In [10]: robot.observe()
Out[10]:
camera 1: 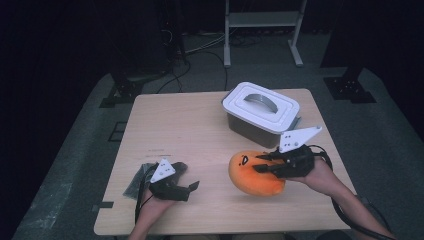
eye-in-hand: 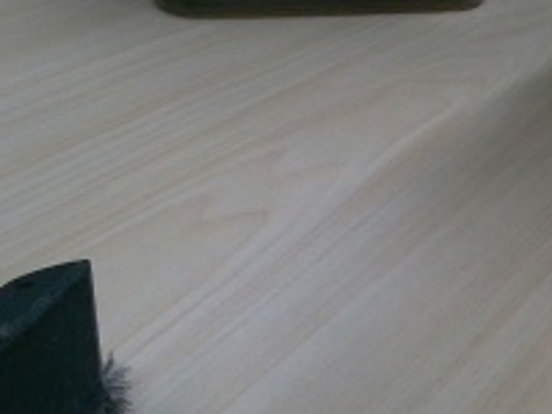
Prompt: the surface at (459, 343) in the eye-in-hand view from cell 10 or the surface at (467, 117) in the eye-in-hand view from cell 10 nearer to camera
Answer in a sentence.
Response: Of the surface at (459, 343) in the eye-in-hand view from cell 10 and the surface at (467, 117) in the eye-in-hand view from cell 10, nearest the camera position is the surface at (459, 343) in the eye-in-hand view from cell 10.

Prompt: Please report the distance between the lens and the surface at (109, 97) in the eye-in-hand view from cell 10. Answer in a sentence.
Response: The surface at (109, 97) in the eye-in-hand view from cell 10 sits 27.3 cm from the camera.

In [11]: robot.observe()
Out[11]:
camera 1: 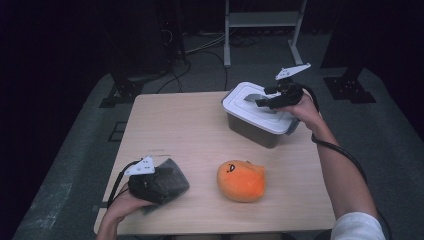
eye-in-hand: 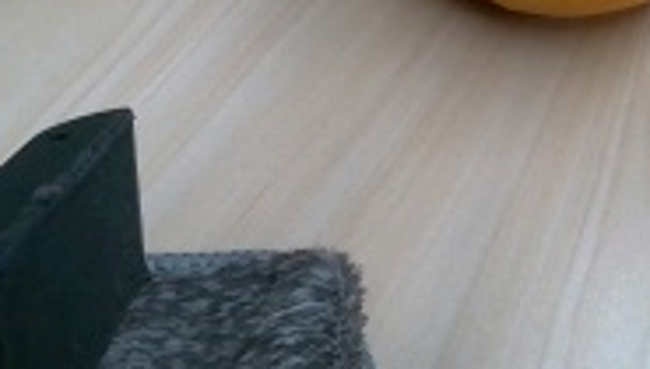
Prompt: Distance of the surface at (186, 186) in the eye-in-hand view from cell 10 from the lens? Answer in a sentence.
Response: The estimated depth of the surface at (186, 186) in the eye-in-hand view from cell 10 from the camera is 22.9 cm.

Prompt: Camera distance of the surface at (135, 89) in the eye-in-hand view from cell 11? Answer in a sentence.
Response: The distance from the camera to the surface at (135, 89) in the eye-in-hand view from cell 11 is 21.4 cm.

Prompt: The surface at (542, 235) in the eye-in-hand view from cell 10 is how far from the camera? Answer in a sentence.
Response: Looking through the camera, the surface at (542, 235) in the eye-in-hand view from cell 10 is about 21.1 cm away.

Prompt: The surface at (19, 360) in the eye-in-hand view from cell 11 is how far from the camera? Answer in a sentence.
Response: Seen from the camera, the surface at (19, 360) in the eye-in-hand view from cell 11 lies at a depth of 7.1 cm.

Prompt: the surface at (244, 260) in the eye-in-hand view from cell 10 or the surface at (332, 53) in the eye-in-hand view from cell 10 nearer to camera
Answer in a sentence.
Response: Of the surface at (332, 53) in the eye-in-hand view from cell 10 and the surface at (244, 260) in the eye-in-hand view from cell 10, the one nearer the lens is the surface at (244, 260) in the eye-in-hand view from cell 10.

